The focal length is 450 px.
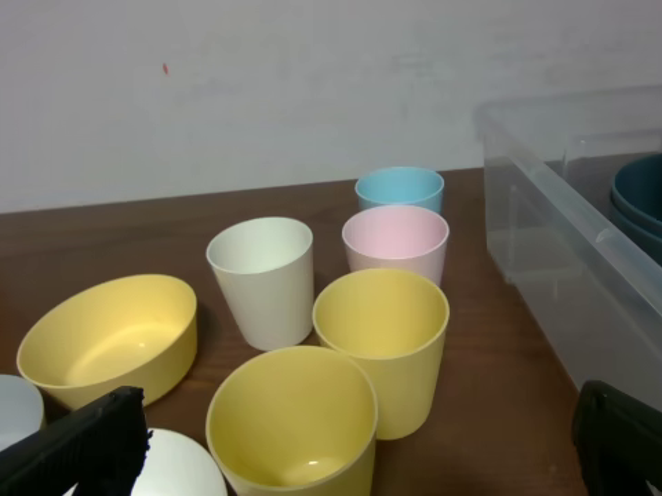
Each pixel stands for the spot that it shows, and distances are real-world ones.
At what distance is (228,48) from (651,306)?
509 millimetres

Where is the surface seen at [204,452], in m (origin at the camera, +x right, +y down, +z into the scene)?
(-0.063, 0.102, 0.224)

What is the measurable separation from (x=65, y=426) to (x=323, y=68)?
527mm

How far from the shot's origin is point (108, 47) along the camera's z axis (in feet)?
1.74

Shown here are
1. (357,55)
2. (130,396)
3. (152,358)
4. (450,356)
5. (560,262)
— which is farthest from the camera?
(357,55)

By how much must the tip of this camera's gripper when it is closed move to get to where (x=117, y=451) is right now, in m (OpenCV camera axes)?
(-0.044, 0.005, -0.009)

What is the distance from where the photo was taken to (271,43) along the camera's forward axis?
526mm

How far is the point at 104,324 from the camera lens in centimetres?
37.5

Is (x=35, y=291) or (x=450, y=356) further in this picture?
(x=35, y=291)

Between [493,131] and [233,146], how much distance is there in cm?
36.3

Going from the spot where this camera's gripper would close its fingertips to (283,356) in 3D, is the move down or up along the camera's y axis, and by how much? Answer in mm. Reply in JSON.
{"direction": "down", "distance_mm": 22}

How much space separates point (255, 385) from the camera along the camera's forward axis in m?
0.23

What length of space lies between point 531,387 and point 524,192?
0.426 ft

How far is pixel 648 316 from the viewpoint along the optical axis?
0.17 metres

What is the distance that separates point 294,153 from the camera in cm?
59.7

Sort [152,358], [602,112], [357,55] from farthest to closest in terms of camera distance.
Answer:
[357,55] > [602,112] > [152,358]

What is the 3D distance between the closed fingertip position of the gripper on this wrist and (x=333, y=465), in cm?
18.3

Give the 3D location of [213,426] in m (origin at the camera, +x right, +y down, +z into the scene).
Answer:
(-0.052, 0.079, 0.200)

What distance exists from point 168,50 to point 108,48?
0.07 meters

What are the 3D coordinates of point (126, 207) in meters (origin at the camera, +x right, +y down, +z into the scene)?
(-0.278, -0.055, 0.621)

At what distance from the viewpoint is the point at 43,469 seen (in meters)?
0.07

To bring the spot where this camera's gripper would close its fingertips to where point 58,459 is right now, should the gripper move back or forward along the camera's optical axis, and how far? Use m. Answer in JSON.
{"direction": "back", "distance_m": 0.025}

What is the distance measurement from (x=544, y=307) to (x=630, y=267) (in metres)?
0.14

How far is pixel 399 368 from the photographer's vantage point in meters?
0.23

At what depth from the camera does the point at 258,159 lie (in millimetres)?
601

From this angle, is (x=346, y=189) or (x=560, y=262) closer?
(x=560, y=262)

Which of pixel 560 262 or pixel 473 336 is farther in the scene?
pixel 473 336
